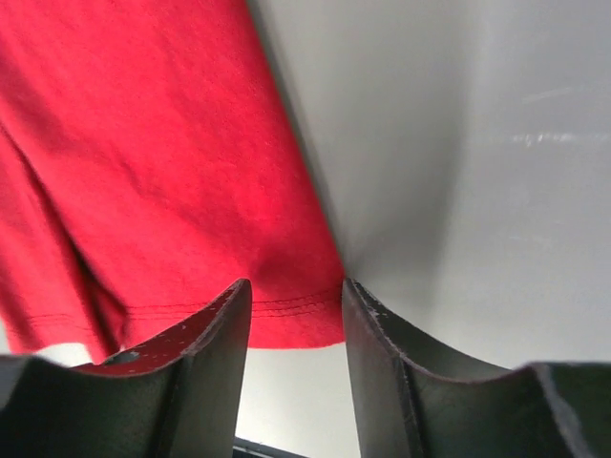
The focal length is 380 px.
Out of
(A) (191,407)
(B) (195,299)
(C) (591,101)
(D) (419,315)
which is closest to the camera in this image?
(A) (191,407)

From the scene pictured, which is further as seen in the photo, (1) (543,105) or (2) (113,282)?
(2) (113,282)

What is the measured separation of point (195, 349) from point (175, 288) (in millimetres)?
109

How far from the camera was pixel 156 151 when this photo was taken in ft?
0.490

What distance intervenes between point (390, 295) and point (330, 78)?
84 millimetres

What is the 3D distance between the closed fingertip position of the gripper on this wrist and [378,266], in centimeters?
3.3

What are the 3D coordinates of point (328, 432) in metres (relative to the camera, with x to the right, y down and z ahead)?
(0.013, 0.107, 0.199)

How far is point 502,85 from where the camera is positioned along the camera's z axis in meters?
0.106

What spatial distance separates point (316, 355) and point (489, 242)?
3.67 inches

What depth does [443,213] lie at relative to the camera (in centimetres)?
12.7

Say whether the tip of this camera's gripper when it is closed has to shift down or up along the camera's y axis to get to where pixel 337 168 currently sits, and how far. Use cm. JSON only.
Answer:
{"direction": "up", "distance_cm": 4.3}

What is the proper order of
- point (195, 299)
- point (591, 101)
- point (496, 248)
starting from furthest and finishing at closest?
point (195, 299) > point (496, 248) > point (591, 101)

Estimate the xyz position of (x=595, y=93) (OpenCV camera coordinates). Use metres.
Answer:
(0.078, -0.038, 0.100)

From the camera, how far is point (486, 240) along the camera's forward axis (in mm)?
127

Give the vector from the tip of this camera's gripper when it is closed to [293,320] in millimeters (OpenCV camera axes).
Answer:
(-1, 17, 11)

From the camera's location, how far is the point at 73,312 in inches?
8.04

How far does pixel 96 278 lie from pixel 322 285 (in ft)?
0.404

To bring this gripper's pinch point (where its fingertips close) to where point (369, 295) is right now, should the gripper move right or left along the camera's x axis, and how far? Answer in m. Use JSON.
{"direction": "right", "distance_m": 0.024}

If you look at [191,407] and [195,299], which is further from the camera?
[195,299]

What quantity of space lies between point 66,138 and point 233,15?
96 mm

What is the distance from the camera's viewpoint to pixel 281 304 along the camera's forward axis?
159mm

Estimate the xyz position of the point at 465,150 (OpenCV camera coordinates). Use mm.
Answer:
(50, -26, 117)

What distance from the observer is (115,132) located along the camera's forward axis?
0.152 meters

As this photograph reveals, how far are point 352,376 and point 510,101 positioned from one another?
0.093 meters

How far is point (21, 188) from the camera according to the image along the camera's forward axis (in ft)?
0.599

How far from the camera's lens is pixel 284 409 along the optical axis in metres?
0.202

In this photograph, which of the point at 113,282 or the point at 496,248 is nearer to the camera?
the point at 496,248
